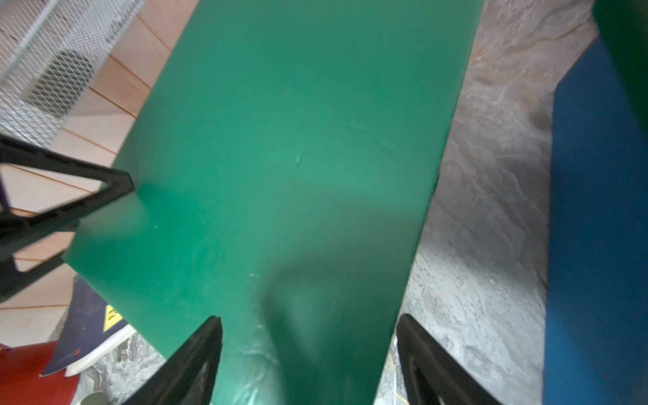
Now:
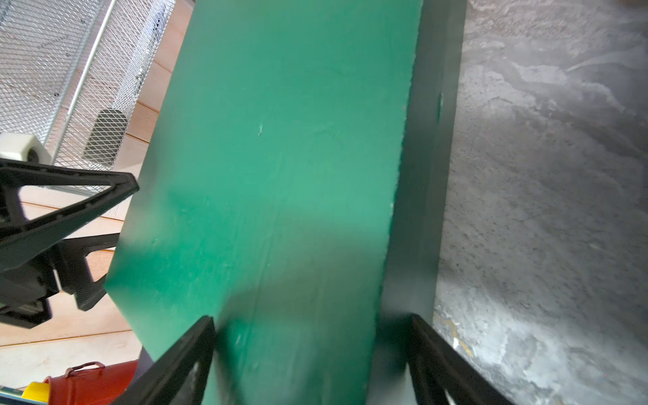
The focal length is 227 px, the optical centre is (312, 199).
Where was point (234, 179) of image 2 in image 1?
[260, 192]
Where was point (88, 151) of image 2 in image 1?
[37, 95]
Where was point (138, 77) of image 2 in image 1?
[113, 25]
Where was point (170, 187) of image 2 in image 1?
[172, 176]
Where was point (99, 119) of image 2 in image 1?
[59, 61]
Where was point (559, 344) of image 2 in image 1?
[461, 343]
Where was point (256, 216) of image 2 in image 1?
[285, 232]
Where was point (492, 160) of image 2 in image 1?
[442, 207]
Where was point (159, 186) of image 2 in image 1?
[152, 169]
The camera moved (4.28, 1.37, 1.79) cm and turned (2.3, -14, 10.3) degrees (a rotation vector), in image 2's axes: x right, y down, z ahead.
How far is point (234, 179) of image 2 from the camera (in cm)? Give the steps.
Match in image 1: (260, 192)
Lens distortion: small
Without the rotation = (260, 192) rotated by (-2.3, 14, -10.3) degrees = (316, 205)
Parallax in x = 316 − 234 = 82 px
Pixels from centre = 316 − 312 = 4 px
Depth = (focal length × move right − pixels from centre × move ahead) / parallax = (227 × 4.28 − 4 × 1.79) / 82 = (971.56 − 7.16) / 82 = 964.4 / 82 = 11.8 cm
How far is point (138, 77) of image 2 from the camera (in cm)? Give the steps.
Match in image 1: (113, 25)
Lens distortion: small, but non-square pixels can throw off triangulation
Estimated depth ≈ 30.1 cm
